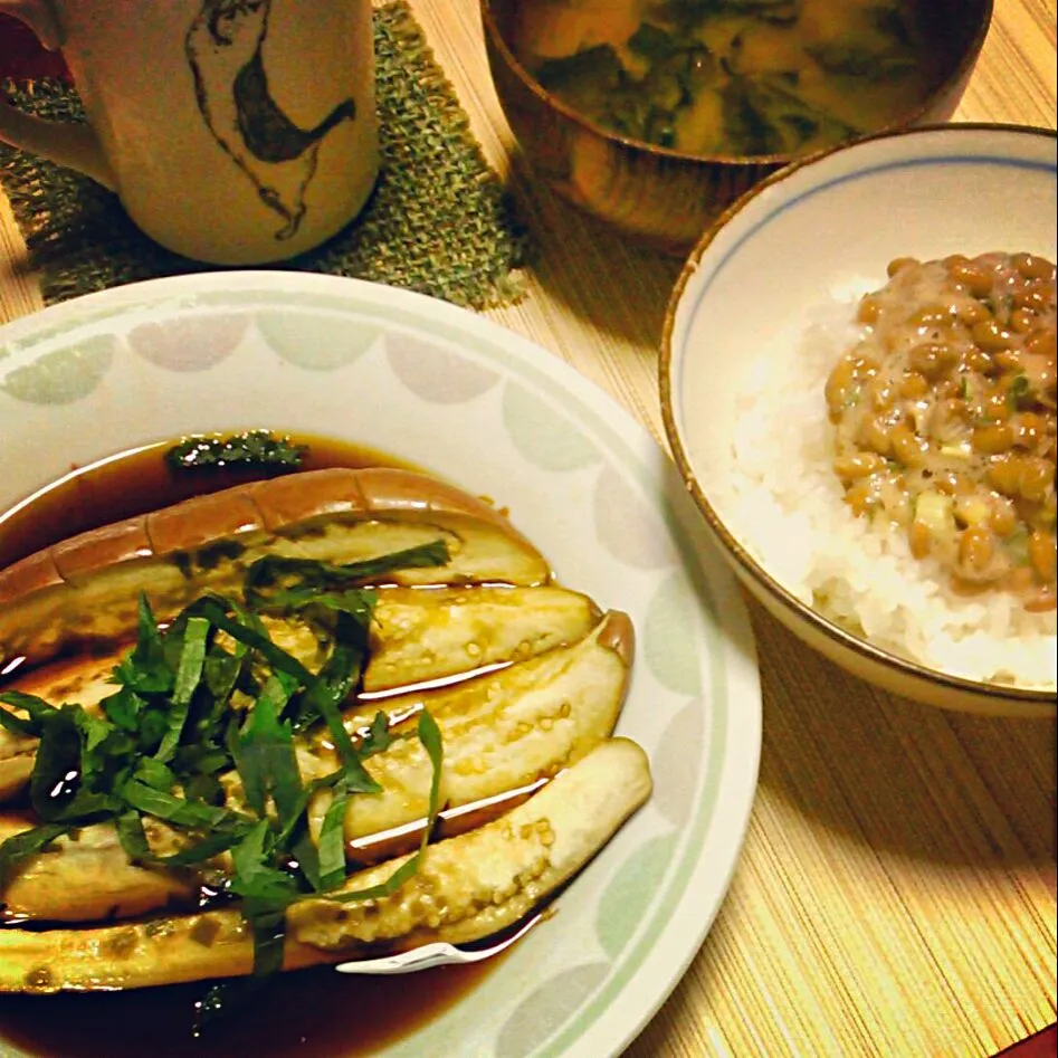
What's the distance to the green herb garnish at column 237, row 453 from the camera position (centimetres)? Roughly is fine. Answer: It's 42 cm away.
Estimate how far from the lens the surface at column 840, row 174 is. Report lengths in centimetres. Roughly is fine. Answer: Estimated at 41 cm.
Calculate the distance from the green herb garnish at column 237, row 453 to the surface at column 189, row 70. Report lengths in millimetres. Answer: About 92 mm apart.
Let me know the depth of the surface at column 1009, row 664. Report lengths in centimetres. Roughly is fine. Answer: Close to 37 cm.
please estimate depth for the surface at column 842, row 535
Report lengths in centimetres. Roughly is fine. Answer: About 39 cm from the camera.
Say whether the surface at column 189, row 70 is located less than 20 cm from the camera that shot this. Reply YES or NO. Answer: NO.
